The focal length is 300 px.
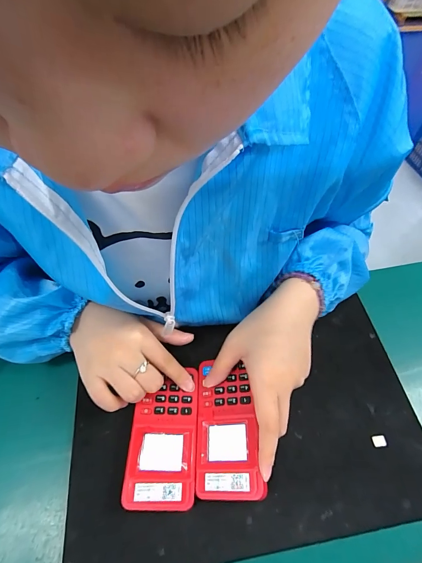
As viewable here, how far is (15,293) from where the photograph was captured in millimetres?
287

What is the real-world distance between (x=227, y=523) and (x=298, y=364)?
15.3 centimetres

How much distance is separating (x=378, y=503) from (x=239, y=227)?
0.279 m

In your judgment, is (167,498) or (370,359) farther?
(370,359)

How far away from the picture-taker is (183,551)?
25.1 cm

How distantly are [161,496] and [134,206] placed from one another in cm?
24.0

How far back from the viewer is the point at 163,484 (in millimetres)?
258

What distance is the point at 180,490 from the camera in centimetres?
25.7

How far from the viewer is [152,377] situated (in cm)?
27.7

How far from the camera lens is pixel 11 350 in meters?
0.294

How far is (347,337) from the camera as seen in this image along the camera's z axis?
1.175 feet

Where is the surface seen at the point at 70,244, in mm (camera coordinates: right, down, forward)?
(-111, -29, 236)

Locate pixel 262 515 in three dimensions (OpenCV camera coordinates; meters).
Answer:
(0.046, 0.209, 0.268)

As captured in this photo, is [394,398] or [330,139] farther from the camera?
[394,398]

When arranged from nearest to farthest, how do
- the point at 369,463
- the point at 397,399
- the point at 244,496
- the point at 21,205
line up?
the point at 21,205
the point at 244,496
the point at 369,463
the point at 397,399

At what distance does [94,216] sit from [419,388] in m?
0.383

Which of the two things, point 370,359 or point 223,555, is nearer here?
point 223,555

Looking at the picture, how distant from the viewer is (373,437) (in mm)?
305

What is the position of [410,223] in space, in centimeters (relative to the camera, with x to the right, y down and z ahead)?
(110.4, -31.9, 165.8)

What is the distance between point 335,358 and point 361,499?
13.1 centimetres

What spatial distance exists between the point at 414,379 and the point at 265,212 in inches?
10.45

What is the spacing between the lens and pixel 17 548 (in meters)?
0.258

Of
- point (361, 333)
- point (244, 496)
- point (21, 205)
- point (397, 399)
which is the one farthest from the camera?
point (361, 333)
